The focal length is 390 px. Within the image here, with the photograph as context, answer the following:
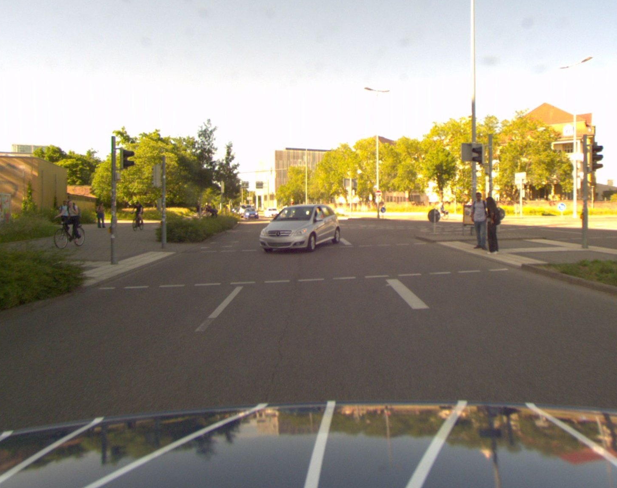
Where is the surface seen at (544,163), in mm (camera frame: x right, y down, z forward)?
(40358, -13671, 62544)

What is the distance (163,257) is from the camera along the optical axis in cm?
1344

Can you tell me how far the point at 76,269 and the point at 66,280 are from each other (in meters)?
0.58

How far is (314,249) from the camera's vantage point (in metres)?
13.3

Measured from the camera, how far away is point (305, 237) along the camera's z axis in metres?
12.6

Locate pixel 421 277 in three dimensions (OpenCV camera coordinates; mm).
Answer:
(2519, 720, 8485)

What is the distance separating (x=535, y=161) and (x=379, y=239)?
60.7 m

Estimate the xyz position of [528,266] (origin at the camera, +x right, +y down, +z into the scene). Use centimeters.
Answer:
(533, 53, 910)

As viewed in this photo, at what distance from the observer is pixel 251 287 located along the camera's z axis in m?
8.33

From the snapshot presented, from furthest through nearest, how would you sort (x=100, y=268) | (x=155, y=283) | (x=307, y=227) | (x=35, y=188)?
(x=35, y=188), (x=307, y=227), (x=100, y=268), (x=155, y=283)

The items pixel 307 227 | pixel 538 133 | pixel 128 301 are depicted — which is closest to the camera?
pixel 128 301

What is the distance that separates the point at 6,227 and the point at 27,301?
15.9 metres

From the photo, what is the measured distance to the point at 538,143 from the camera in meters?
62.8

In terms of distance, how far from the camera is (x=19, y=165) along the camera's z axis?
35.9 m

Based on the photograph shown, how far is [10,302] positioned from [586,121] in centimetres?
9231

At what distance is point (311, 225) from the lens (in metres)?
13.1

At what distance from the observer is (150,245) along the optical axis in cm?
1660

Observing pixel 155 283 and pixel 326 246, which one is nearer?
pixel 155 283

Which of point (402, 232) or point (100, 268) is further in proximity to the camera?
point (402, 232)

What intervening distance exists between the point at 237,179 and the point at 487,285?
27.1 meters

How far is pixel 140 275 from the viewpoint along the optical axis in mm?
10266

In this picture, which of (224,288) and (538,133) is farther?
(538,133)

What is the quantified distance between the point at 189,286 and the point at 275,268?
8.52 ft
